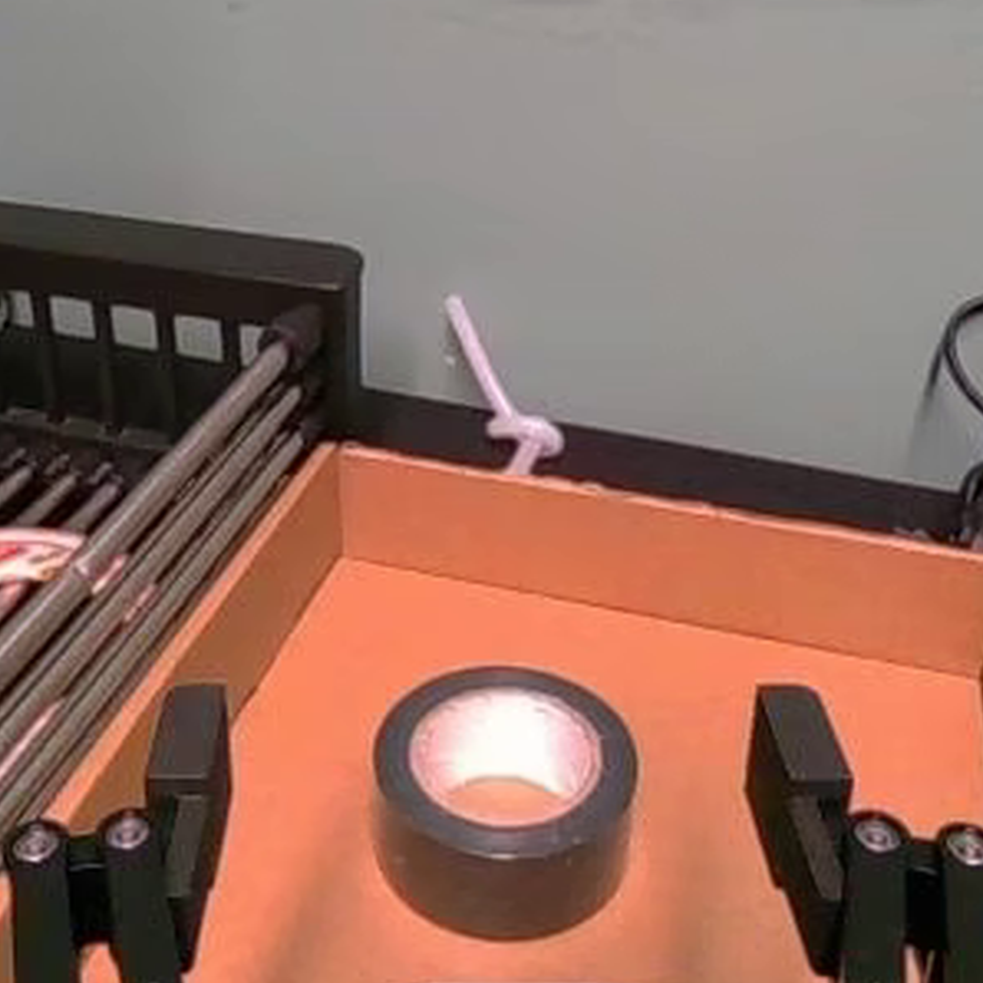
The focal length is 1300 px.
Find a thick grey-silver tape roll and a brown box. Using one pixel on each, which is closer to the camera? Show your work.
Thick grey-silver tape roll: at (499, 763), depth ≈ 31.9 cm
Brown box: at (390, 572), depth ≈ 39.7 cm
Comparison: 31.9 < 39.7
Closer to the camera: thick grey-silver tape roll
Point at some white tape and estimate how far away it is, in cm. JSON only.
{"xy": [18, 555], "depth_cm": 36.6}
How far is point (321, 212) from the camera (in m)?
0.493
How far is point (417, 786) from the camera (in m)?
0.283
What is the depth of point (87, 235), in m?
0.413
